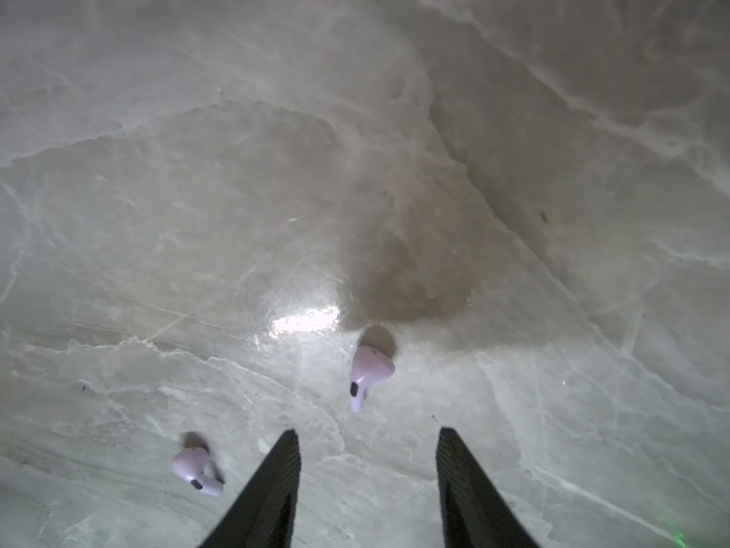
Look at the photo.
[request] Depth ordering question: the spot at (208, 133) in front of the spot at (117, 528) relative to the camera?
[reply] Yes
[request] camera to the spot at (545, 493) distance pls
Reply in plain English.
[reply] Estimated at 5.6 inches.
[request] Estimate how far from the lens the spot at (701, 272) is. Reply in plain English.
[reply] The spot at (701, 272) sits about 4.0 inches away.
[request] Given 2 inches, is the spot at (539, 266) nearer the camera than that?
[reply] No
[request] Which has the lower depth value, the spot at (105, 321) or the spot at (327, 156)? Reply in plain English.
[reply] The nearer one is the spot at (327, 156).
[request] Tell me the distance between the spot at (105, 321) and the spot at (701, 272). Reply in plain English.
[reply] ~9.1 inches
